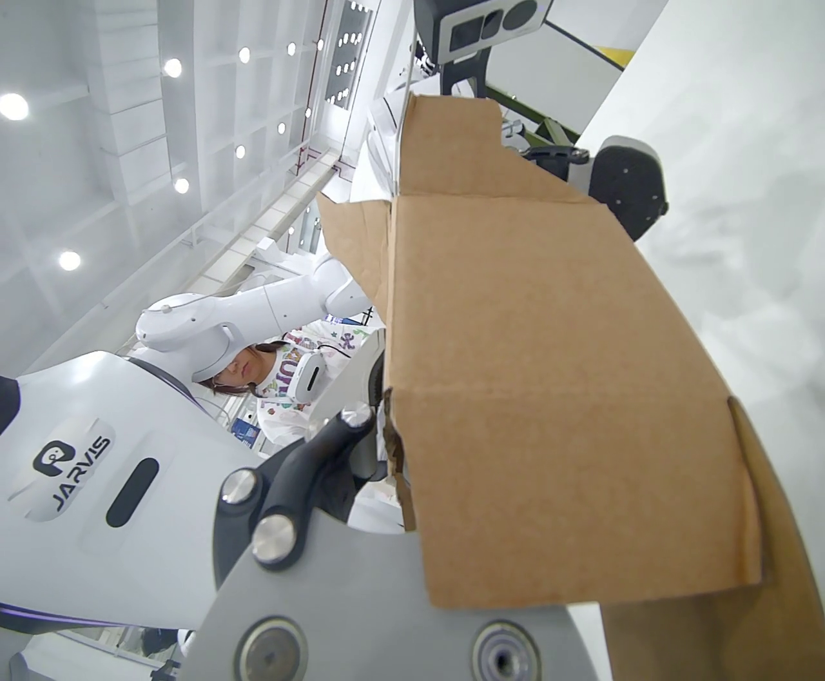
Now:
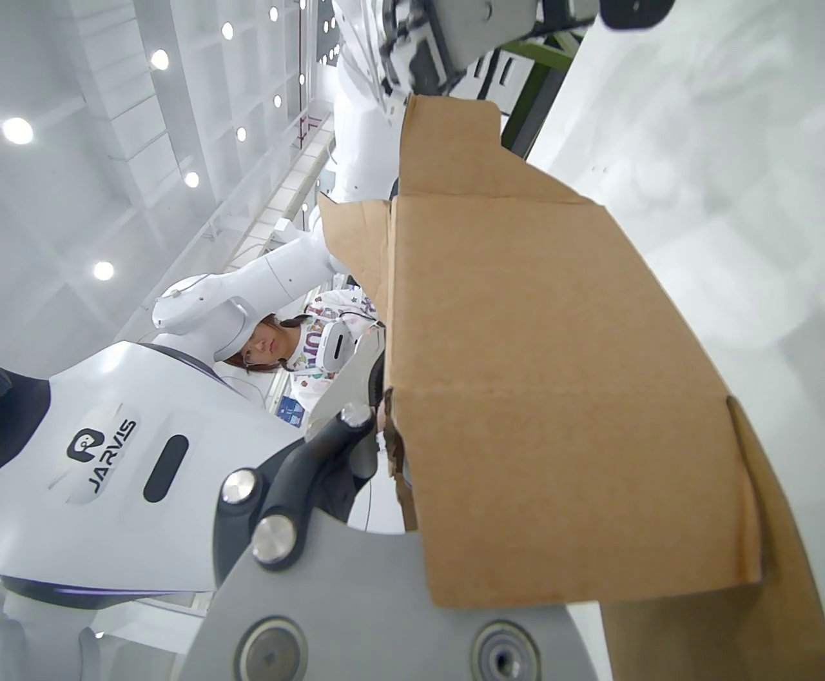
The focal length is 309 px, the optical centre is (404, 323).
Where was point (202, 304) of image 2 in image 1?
[192, 325]
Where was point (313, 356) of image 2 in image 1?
[285, 384]
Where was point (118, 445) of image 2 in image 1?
[89, 462]
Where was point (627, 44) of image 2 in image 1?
hidden
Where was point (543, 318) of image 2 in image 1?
moved
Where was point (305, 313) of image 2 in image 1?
[283, 340]
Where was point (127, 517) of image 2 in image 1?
[86, 540]
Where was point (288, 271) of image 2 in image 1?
[285, 306]
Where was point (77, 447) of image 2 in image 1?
[45, 460]
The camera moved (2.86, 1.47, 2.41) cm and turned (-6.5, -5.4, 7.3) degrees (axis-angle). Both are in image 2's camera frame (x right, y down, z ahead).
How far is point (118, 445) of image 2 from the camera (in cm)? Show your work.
Match in image 1: (89, 462)
Lens distortion: too large to triangulate
Estimated depth ~ 29.2 cm
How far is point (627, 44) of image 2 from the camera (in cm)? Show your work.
Match in image 1: hidden, so can't triangulate
Estimated depth ~ 27.7 cm
